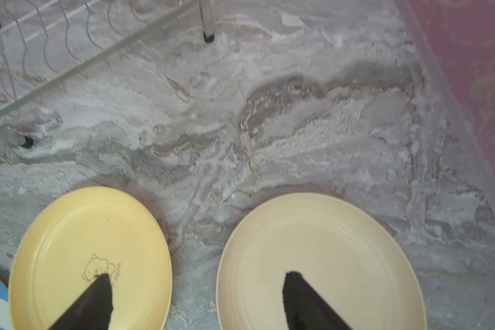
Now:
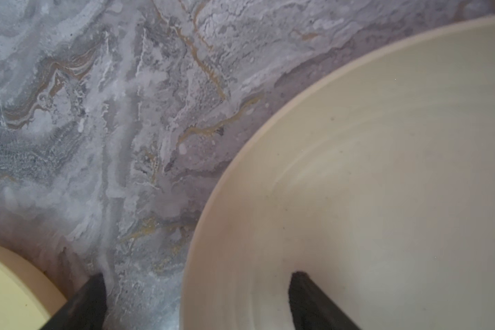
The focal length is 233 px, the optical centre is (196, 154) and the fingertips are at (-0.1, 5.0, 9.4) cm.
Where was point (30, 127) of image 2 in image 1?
[165, 158]
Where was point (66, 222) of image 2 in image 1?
[167, 206]
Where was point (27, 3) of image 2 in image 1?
[185, 109]
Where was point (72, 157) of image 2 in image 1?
[182, 180]
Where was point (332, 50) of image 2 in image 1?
[296, 184]
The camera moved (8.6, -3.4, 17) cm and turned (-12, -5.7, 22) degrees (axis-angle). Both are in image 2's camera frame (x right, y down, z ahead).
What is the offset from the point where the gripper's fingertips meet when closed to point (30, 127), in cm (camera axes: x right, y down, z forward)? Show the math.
Match in image 1: (165, 158)
Lens distortion: small
With the camera's turn undone = (165, 158) rotated by (12, 5.7, -22) degrees = (182, 117)
Parallax in x = 182 - 30 = 152 px
Pixels from centre = 182 - 196 = -14 px
Depth = (focal length · move right - pixels from centre · move ahead) / parallax = (233 · 8.6 - (-14) · 17) / 152 = (2003.8 - (-238)) / 152 = 2241.8 / 152 = 14.7 cm
Right of the camera = (x - centre x) · depth / focal length = (30 - 196) · 14.7 / 233 = -10.5 cm
Down from the camera = (y - centre y) · depth / focal length = (127 - 154) · 14.7 / 233 = -1.7 cm
Offset = (right, down, depth) - fingertips = (-10.5, -1.7, 14.7) - (-0.1, 5.0, 9.4) = (-10.4, -6.7, 5.3) cm
Between the fingers? no
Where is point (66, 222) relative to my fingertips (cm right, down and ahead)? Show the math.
Match in image 1: (167, 206)
Lens distortion: small
With the camera's turn undone = (167, 206) rotated by (12, 5.7, -22) degrees = (202, 160)
Parallax in x = 202 - 66 = 136 px
Pixels from centre = 202 - 196 = 6 px
Depth = (focal length · move right - pixels from centre · move ahead) / parallax = (233 · 8.6 - 6 · 17) / 136 = (2003.8 - 102) / 136 = 1901.8 / 136 = 14.0 cm
Right of the camera ≈ -7.8 cm
Down from the camera ≈ 3.8 cm
Offset = (right, down, depth) - fingertips = (-7.8, 3.8, 14.0) - (-0.1, 5.0, 9.4) = (-7.7, -1.2, 4.6) cm
Between the fingers? no
